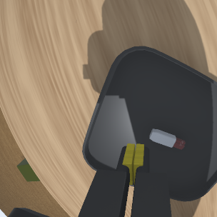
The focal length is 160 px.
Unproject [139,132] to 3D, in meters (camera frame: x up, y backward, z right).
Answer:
(-0.033, -0.208, 0.042)

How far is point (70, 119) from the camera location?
235 millimetres

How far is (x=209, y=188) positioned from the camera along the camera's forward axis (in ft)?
0.625

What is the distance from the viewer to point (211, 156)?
7.48 inches

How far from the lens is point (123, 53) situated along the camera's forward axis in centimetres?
16.7

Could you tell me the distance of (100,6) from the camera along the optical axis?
17.5 cm

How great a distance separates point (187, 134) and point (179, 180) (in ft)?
0.288

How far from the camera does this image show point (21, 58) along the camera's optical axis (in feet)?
0.755

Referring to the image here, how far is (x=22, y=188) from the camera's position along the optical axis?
1999 millimetres

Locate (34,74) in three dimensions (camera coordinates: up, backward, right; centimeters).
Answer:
(5.3, -23.0, -12.0)

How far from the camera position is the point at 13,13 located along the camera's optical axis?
0.211 meters

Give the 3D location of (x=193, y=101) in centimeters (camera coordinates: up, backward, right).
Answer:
(1.0, -17.5, 10.6)

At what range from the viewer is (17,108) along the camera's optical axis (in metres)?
0.263
